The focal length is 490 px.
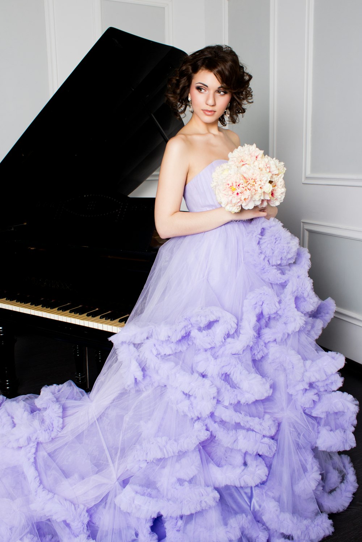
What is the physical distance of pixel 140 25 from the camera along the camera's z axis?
5.01 meters

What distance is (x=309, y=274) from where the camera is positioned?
3982mm

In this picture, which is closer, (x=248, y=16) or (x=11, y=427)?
(x=11, y=427)

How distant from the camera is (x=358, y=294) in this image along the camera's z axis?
3527 millimetres

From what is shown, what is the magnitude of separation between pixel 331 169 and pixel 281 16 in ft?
4.73

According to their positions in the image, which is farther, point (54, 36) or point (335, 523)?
point (54, 36)

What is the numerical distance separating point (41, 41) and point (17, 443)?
4024 mm

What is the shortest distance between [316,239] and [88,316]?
214cm

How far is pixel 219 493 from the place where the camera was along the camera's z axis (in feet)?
6.05

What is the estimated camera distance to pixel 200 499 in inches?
68.1

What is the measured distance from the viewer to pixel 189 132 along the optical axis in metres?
2.24

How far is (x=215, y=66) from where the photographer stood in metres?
2.10

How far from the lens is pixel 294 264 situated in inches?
84.7

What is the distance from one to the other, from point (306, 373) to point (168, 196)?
0.92m

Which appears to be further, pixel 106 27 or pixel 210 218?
pixel 106 27

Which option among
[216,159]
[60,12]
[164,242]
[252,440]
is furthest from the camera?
[60,12]

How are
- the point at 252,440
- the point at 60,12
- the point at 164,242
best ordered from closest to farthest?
the point at 252,440 → the point at 164,242 → the point at 60,12

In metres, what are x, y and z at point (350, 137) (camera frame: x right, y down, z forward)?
(1.19, -0.94, 3.42)

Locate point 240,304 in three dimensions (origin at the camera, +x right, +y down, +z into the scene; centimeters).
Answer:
(24, 13, 198)

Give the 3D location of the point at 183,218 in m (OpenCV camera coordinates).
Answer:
(0.01, -0.22, 2.08)

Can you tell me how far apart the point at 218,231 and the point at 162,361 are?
613mm

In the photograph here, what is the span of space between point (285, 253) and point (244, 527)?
1069 mm

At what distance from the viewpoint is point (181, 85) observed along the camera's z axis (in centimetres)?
223
